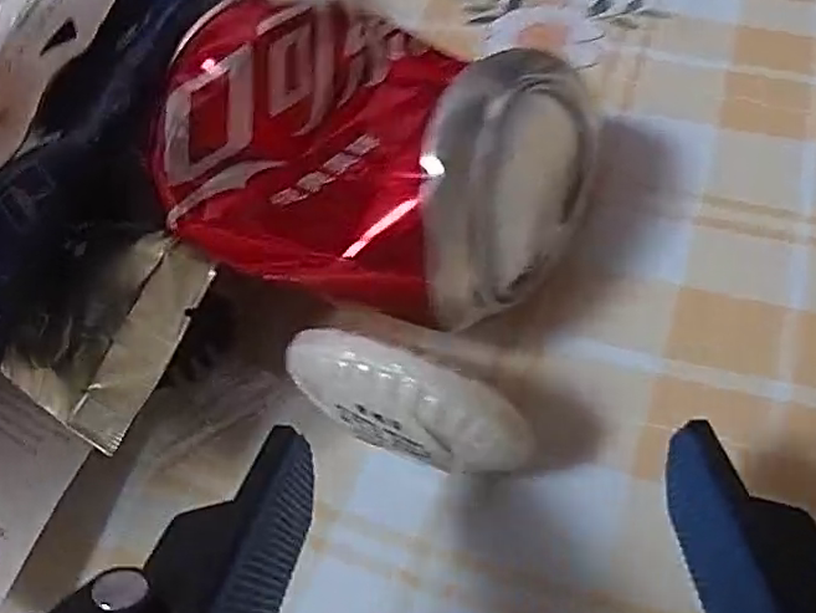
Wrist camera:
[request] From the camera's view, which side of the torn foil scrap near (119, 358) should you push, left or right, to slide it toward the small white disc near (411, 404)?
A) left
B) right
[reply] A
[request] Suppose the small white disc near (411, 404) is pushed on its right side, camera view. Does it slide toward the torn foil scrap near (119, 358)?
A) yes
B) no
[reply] A
